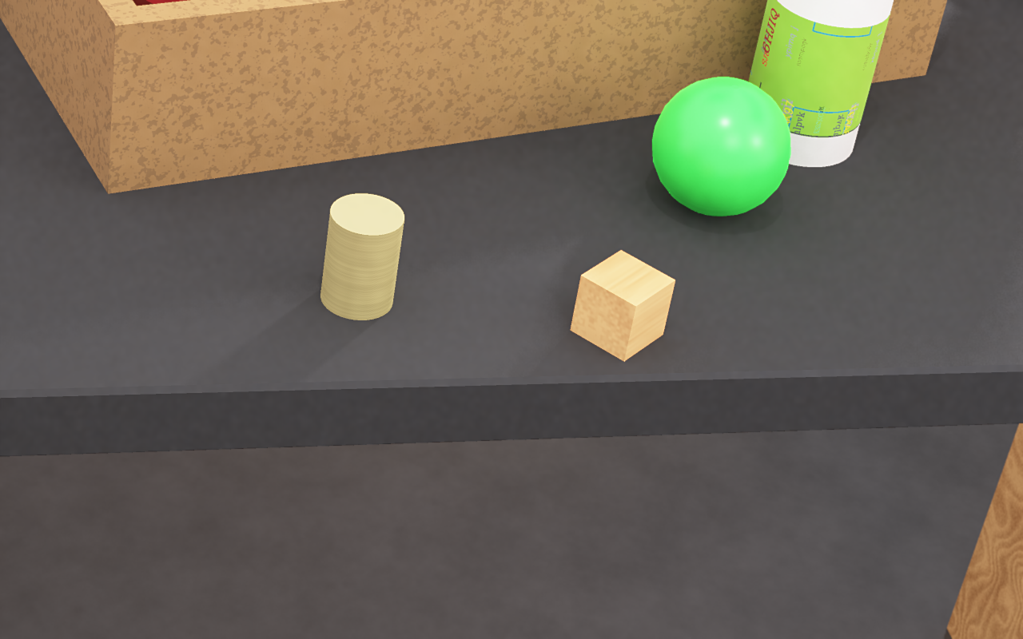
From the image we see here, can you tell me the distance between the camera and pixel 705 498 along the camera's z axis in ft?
6.483

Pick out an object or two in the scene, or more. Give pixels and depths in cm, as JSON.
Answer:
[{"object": "cylinder", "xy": [361, 256], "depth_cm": 81.8}, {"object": "ball", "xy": [721, 146], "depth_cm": 89.0}]

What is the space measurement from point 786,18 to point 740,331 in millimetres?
153

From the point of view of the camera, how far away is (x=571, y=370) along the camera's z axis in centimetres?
82.8

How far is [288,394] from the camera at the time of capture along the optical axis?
79.9cm

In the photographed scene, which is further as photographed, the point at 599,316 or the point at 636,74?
the point at 636,74

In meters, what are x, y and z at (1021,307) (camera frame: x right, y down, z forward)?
(0.206, -0.005, 0.906)

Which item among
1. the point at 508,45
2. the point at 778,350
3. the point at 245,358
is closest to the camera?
the point at 245,358

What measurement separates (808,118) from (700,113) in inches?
3.18

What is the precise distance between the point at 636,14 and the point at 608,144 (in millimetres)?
57

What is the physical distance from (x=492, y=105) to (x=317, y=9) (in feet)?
0.335

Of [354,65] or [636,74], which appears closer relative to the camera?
[354,65]

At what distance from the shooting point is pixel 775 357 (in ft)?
2.801

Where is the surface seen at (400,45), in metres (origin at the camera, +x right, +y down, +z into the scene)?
(-0.044, -0.110, 0.901)

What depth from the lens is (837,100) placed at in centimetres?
95.3

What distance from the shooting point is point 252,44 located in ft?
2.848

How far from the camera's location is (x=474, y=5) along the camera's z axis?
0.907 metres

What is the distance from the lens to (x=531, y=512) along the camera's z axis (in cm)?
192.8
